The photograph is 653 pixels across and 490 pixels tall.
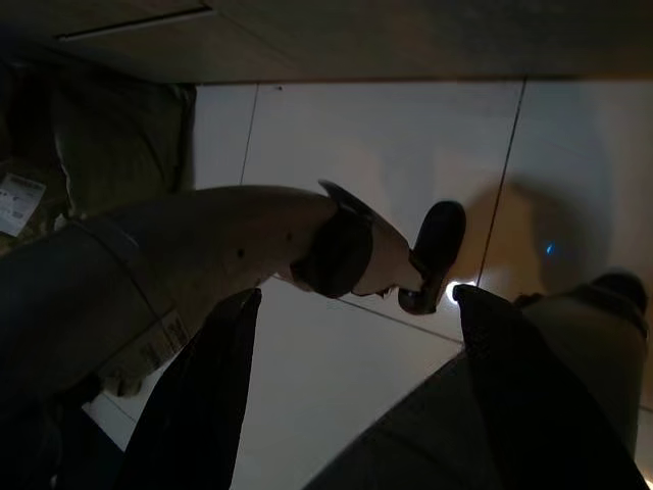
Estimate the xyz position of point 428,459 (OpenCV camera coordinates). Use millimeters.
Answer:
(25, 58, 101)

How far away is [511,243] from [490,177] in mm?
104

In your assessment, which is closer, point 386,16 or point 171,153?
point 386,16

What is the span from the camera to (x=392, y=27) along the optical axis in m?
0.482

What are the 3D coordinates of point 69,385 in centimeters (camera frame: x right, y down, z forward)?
(-11.7, 7.1, 18.3)

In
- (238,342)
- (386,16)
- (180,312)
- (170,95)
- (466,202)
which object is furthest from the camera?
(170,95)

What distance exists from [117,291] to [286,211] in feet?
0.452

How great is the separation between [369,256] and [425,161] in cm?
34.1

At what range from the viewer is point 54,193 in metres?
0.857

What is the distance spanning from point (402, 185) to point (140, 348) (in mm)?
555

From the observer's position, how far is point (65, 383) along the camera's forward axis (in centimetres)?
18.1

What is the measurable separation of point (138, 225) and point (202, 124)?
2.805 ft

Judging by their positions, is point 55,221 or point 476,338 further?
point 55,221

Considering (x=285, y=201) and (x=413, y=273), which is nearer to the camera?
(x=285, y=201)

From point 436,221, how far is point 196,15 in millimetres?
454

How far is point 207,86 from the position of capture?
1.002 meters

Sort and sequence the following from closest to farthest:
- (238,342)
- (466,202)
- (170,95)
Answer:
(238,342) < (466,202) < (170,95)

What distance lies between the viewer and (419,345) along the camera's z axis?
691 millimetres

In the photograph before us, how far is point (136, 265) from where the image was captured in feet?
0.671

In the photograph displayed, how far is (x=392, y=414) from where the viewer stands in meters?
0.119

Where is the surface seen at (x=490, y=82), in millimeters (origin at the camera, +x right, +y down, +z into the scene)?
(245, -223, 622)

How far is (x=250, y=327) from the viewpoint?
105 mm

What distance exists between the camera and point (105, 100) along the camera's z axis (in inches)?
37.37
